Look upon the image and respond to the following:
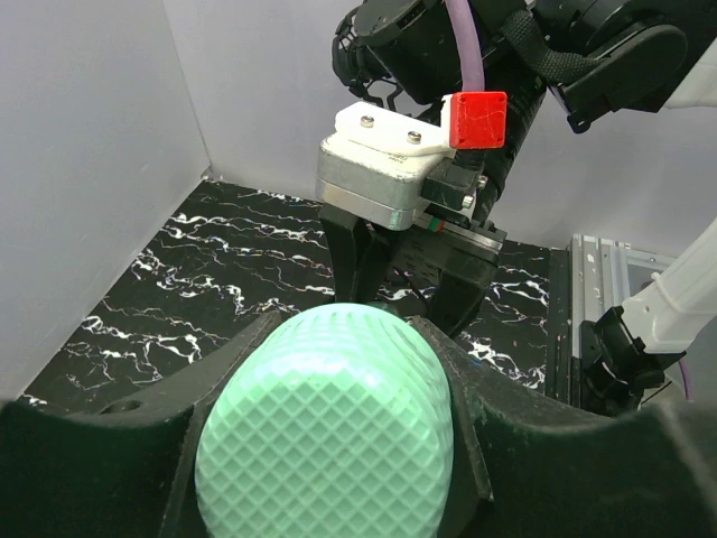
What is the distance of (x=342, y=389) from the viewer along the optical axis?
0.252ft

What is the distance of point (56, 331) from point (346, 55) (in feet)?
1.895

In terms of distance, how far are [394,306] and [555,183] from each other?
13.37 inches

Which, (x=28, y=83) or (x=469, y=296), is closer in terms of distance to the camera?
(x=469, y=296)

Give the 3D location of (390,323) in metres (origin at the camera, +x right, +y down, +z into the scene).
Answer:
(0.009, 0.012, 0.100)

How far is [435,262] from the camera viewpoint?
0.707 feet

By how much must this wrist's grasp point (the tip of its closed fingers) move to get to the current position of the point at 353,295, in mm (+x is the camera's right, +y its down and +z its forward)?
(4, -5, 107)

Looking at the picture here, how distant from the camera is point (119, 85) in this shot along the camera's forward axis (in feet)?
2.221

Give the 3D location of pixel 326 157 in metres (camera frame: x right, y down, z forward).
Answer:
(-0.009, -0.043, 0.163)

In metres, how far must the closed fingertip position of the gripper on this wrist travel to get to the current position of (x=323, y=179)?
0.059

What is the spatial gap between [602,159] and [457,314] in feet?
1.945

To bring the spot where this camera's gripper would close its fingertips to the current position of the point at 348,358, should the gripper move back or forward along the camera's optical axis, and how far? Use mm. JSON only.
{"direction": "back", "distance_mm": 69}

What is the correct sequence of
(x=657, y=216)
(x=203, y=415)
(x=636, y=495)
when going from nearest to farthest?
(x=636, y=495) → (x=203, y=415) → (x=657, y=216)

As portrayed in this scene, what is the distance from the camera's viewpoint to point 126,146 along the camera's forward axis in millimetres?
720

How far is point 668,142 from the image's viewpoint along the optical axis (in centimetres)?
62.5

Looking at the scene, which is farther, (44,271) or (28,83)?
(44,271)

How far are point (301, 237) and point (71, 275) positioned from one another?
374mm

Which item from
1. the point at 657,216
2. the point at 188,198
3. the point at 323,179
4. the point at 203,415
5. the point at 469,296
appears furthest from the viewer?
the point at 188,198

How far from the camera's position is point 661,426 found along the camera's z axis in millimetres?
34

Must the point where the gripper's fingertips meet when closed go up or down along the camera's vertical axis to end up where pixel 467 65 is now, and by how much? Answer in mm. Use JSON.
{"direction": "up", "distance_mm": 108}

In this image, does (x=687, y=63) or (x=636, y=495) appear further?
(x=687, y=63)

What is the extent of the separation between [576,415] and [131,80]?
2.657 feet

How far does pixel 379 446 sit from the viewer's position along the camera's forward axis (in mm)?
77

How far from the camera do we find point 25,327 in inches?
23.96

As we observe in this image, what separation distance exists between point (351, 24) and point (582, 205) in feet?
1.680

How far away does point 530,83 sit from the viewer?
24.4cm

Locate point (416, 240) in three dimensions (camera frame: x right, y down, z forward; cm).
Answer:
(3.3, -1.6, 21.7)
